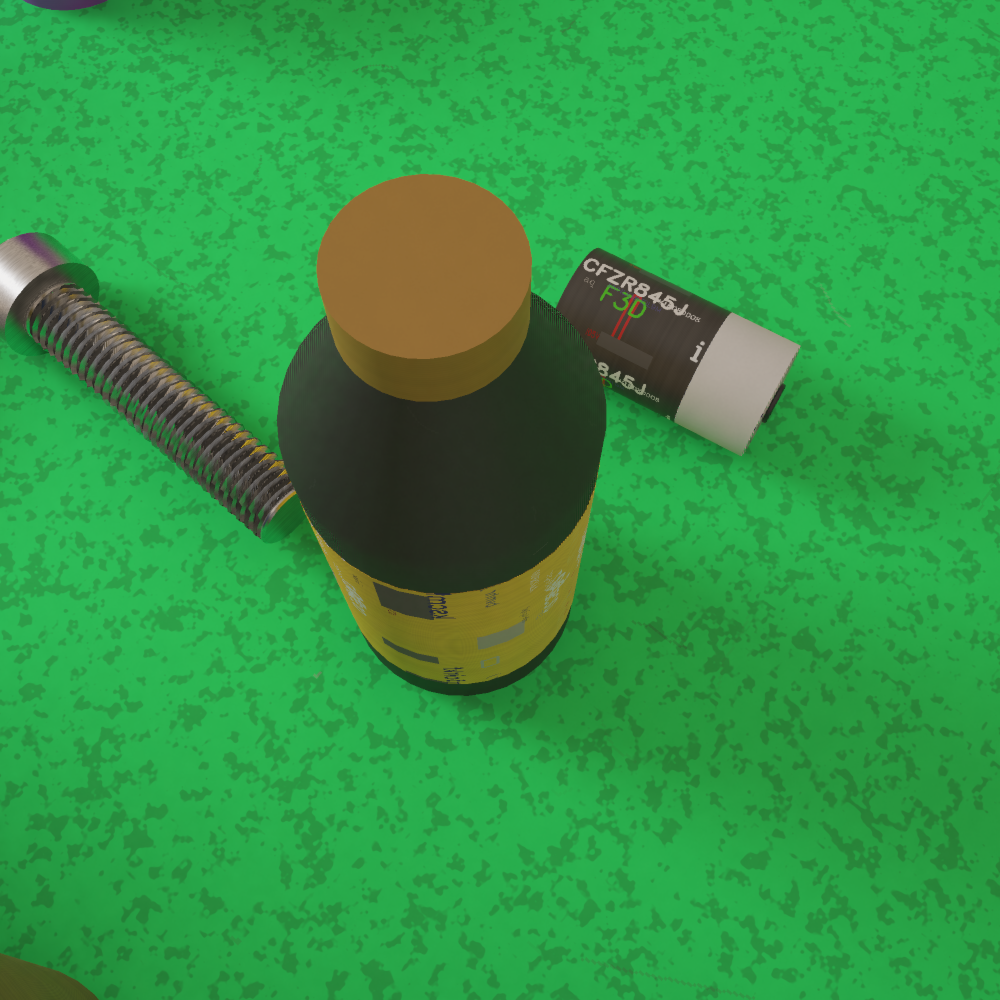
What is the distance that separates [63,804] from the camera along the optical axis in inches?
11.15

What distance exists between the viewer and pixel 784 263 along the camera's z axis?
339 millimetres

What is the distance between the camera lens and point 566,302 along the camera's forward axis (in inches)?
11.77

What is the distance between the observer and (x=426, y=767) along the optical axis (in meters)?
0.286

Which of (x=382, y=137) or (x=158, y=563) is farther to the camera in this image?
(x=382, y=137)

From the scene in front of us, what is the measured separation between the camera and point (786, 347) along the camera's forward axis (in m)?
0.294

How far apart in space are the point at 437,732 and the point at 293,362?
0.122 m

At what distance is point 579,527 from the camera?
0.709ft

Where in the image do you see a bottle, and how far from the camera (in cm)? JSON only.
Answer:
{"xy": [443, 435], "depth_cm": 17.3}

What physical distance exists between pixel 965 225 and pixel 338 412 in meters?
0.243

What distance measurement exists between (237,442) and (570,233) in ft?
0.395

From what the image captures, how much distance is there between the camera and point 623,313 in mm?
296

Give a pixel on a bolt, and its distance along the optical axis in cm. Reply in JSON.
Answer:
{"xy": [139, 383], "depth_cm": 29.7}

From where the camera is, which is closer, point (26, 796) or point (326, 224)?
point (26, 796)

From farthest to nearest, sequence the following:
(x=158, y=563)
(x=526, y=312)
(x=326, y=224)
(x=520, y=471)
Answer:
(x=326, y=224) > (x=158, y=563) > (x=520, y=471) > (x=526, y=312)

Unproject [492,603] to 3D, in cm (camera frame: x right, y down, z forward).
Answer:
(-0.1, 2.0, 21.7)

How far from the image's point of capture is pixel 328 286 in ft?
0.515

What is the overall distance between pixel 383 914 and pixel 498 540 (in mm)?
128

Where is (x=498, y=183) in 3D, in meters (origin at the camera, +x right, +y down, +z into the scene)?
(0.000, -0.097, 0.349)
